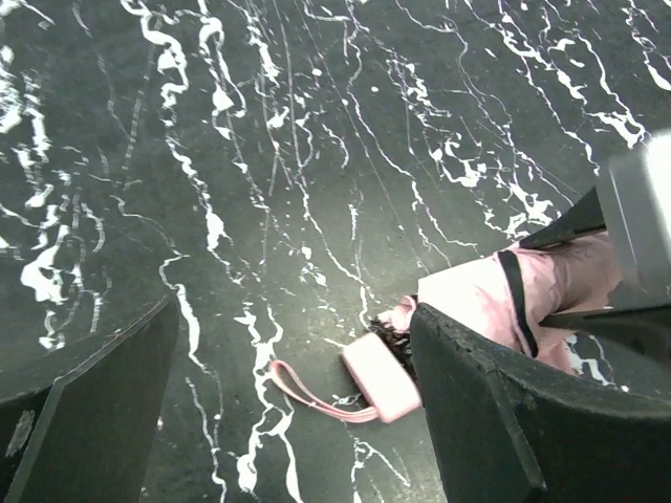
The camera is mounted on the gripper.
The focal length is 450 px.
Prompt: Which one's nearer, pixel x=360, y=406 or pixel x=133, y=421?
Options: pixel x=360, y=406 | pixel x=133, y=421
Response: pixel x=133, y=421

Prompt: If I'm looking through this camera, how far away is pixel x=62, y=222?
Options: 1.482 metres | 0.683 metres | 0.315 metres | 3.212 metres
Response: 0.315 metres

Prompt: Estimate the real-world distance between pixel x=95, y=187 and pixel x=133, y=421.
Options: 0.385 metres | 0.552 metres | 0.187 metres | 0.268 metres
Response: 0.268 metres

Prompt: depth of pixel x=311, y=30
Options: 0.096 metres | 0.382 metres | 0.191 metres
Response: 0.382 metres

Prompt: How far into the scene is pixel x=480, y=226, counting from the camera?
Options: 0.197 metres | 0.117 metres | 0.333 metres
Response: 0.333 metres

